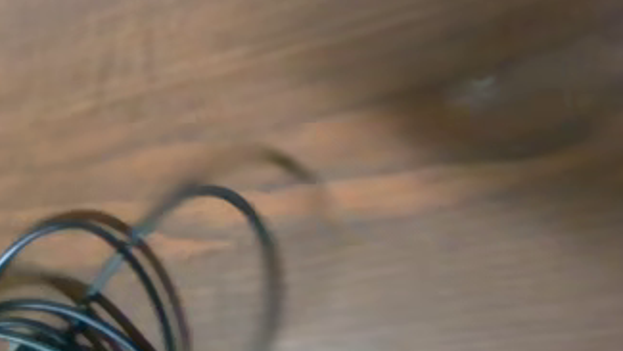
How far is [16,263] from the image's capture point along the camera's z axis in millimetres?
283

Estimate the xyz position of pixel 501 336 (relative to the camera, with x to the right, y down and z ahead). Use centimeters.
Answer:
(6.8, 6.0, 24.2)

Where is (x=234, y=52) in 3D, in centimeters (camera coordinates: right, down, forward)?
(-3.5, -5.5, 28.4)

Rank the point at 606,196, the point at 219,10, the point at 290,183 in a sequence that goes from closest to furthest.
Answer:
the point at 606,196 → the point at 290,183 → the point at 219,10

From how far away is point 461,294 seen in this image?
24.7 centimetres

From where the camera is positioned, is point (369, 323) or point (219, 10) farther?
point (219, 10)

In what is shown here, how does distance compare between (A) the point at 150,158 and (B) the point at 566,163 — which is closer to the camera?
(B) the point at 566,163

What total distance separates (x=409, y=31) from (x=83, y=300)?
18.4cm

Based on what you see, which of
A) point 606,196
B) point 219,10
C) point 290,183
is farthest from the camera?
point 219,10

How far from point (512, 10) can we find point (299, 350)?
0.518 ft

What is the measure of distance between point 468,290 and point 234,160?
10.8cm

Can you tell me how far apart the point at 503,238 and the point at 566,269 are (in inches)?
0.92

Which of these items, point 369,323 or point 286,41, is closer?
point 369,323

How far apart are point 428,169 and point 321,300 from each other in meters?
0.067

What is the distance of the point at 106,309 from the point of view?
270 millimetres

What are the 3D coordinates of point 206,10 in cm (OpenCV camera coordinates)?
(-5.0, -7.7, 29.1)

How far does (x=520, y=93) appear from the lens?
260 millimetres

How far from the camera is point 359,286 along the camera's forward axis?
254 mm

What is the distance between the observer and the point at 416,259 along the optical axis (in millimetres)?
253

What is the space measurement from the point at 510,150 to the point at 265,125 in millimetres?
97

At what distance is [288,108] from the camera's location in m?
0.275

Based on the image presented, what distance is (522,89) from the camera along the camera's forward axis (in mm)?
260

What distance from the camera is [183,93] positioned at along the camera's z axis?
0.285m
